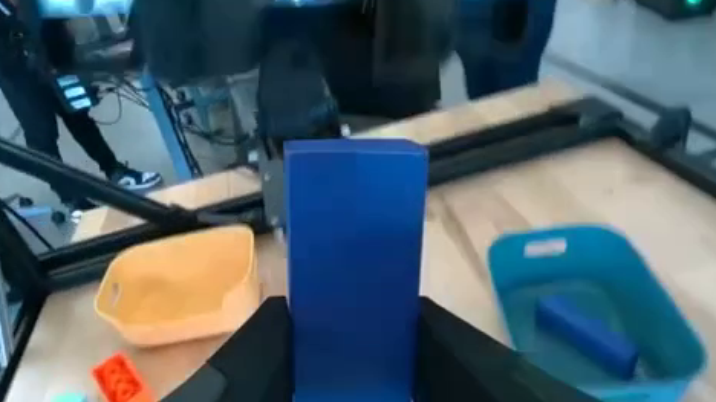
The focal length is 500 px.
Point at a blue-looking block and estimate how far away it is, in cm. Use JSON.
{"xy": [354, 179], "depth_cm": 8.7}
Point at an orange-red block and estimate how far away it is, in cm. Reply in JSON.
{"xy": [129, 398], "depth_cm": 41.0}
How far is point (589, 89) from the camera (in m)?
2.44
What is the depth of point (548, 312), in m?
0.39
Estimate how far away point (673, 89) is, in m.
2.26
